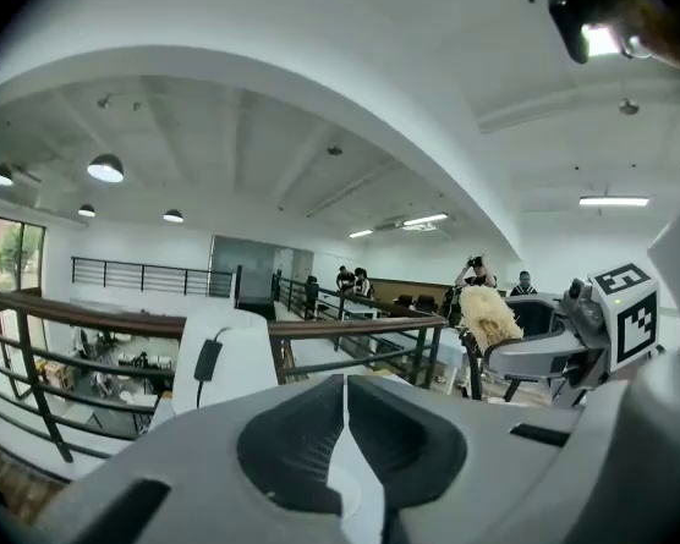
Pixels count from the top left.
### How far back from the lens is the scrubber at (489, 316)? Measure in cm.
It's roughly 14.5 centimeters from the lens.

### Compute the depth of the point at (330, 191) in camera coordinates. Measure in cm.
I'd estimate 434.3 centimeters.

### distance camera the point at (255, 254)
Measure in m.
It's roughly 5.567 meters from the lens.

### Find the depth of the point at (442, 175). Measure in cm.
That's 135.8 centimeters.

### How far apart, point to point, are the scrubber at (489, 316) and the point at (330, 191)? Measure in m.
About 4.672 meters.

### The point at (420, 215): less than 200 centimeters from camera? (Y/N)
N.

